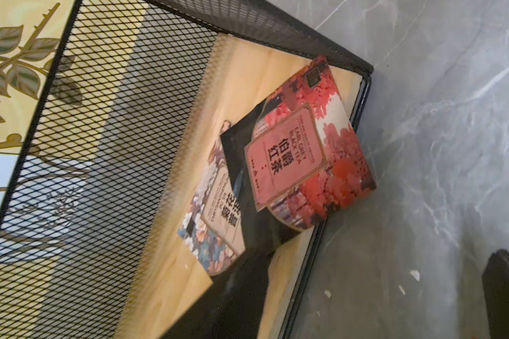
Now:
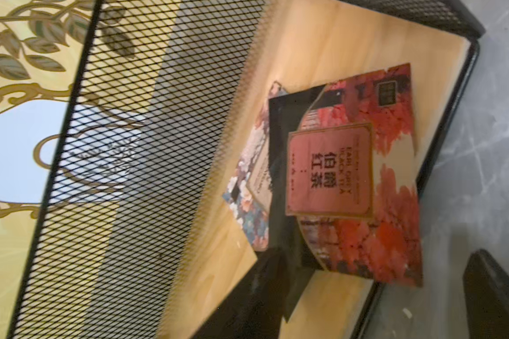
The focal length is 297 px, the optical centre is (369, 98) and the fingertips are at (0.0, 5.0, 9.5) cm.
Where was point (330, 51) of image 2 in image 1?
[266, 83]
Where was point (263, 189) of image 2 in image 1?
[216, 217]
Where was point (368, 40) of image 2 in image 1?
[296, 67]
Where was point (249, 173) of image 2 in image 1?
[203, 205]
